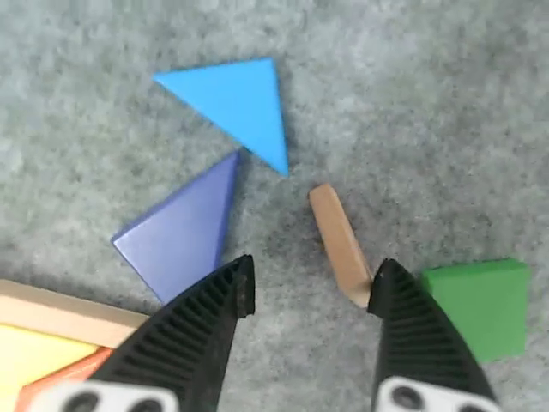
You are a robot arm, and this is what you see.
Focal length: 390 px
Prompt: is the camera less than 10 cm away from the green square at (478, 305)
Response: Nope.

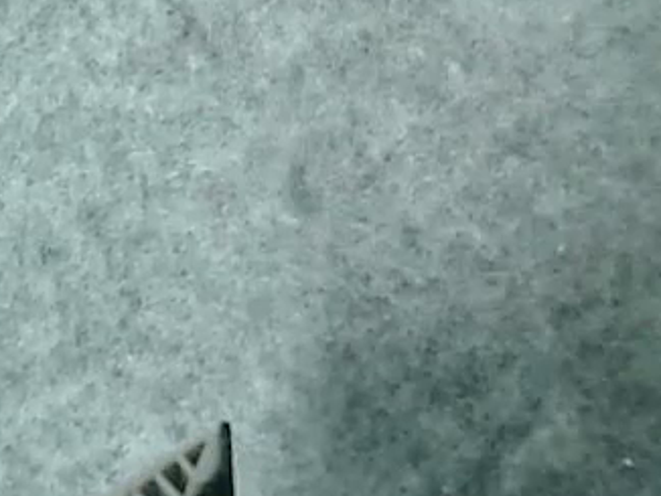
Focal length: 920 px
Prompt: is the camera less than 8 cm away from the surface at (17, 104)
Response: Nope.

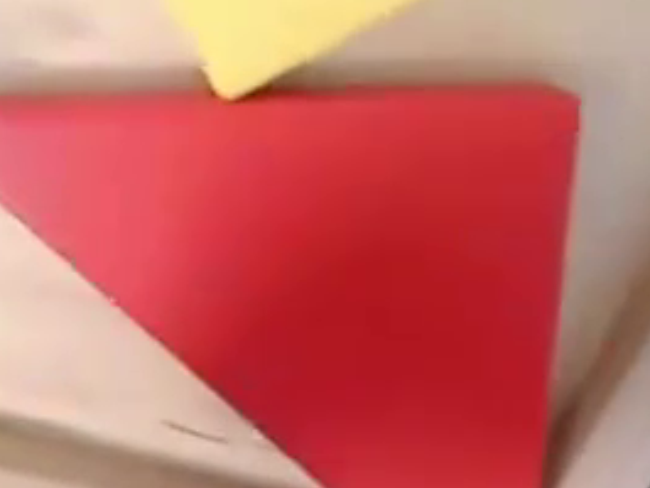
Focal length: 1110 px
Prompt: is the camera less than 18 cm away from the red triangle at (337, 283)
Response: Yep.

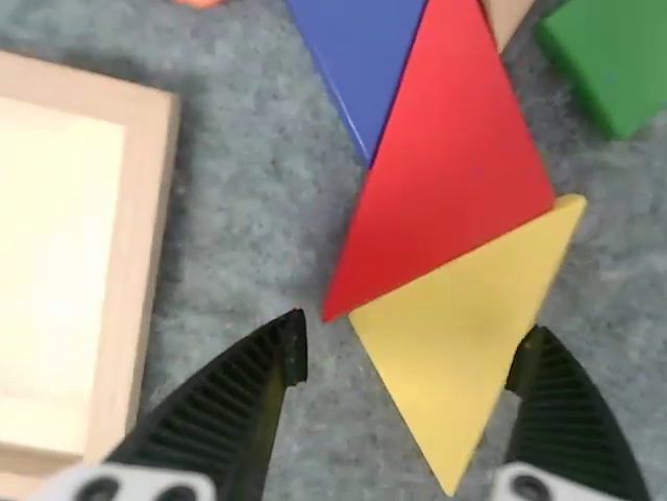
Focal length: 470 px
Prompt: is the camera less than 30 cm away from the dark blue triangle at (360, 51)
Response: Yep.

